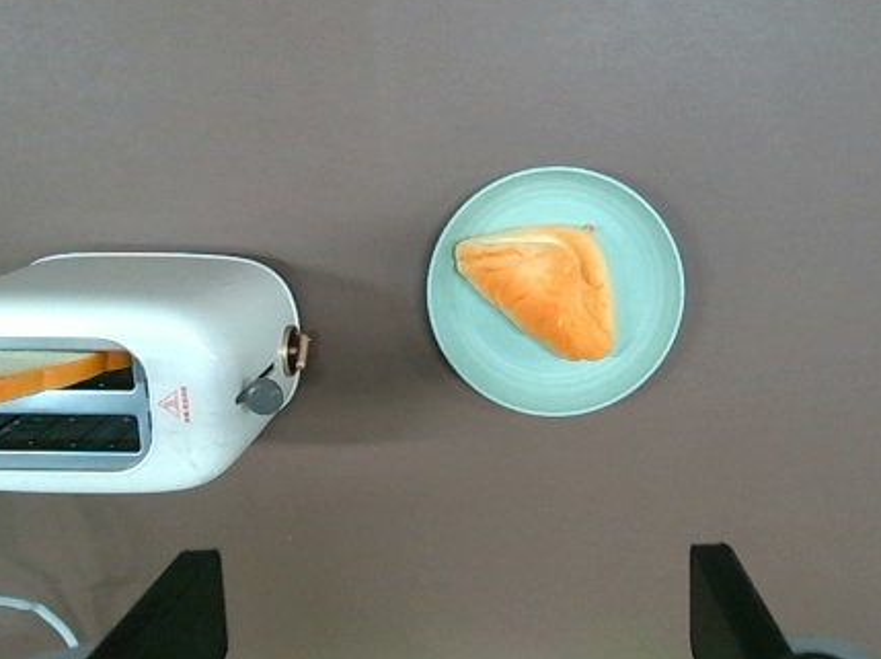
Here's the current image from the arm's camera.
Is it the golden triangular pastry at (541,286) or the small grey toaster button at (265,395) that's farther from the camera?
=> The golden triangular pastry
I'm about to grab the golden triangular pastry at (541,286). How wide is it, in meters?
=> 0.098 meters
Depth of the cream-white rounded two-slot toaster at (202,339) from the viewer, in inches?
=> 19.3 inches
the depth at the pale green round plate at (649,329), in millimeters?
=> 633 millimeters
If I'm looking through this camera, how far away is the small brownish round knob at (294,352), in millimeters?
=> 608 millimeters
